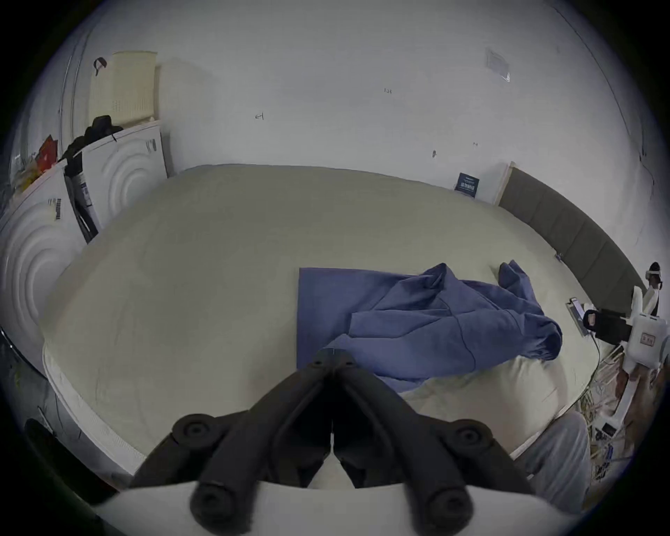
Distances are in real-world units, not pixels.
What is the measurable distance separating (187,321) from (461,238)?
674mm

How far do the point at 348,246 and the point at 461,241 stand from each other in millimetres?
353

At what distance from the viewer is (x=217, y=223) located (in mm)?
421

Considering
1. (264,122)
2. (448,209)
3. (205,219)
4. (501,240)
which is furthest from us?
(264,122)

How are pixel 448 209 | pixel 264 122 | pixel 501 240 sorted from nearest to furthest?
1. pixel 501 240
2. pixel 448 209
3. pixel 264 122

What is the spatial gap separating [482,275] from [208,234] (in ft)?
2.099

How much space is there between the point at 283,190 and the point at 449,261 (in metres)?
0.547

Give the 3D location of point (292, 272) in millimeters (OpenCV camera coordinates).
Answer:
(-71, 6, 323)

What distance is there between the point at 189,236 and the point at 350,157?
2.954 ft

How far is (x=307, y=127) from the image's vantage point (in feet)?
2.781

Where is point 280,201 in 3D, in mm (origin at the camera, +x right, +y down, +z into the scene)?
(-160, -193, 534)

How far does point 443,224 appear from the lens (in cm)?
56.6

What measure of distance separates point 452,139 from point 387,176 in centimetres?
48.2

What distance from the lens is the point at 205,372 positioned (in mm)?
180

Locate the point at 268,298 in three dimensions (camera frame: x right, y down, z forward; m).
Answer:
(-0.098, 0.043, 0.277)

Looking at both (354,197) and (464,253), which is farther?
(354,197)

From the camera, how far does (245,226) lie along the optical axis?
41.9cm

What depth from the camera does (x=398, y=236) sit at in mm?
460

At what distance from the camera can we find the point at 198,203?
1.656 feet

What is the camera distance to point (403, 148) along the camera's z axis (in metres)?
0.927

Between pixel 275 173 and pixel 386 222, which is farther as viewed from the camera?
pixel 275 173

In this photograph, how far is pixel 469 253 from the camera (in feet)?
1.492

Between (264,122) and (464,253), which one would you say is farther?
(264,122)
